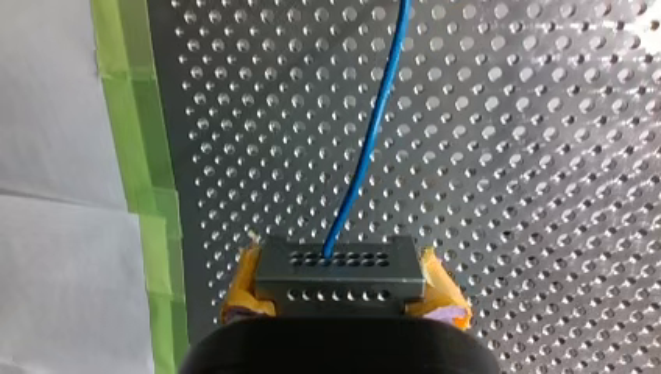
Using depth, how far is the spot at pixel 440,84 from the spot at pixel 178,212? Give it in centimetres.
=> 24.6
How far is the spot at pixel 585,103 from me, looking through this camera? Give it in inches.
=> 12.5
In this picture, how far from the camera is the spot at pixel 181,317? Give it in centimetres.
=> 45.8
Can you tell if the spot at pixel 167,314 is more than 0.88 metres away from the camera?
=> no
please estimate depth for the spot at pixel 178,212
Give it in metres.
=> 0.415
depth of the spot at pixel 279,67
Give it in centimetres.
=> 34.9
